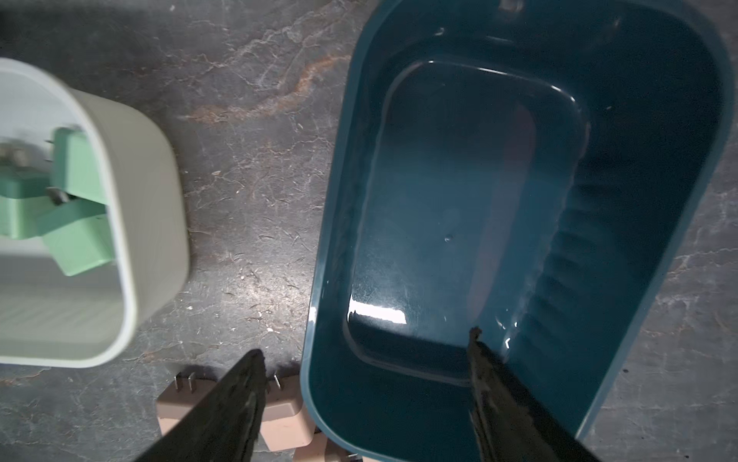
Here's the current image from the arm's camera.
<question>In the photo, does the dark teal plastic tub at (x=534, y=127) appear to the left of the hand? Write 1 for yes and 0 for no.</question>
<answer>0</answer>
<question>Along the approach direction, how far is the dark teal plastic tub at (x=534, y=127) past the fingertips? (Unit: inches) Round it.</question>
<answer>5</answer>
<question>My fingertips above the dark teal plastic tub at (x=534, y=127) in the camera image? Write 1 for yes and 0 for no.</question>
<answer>0</answer>
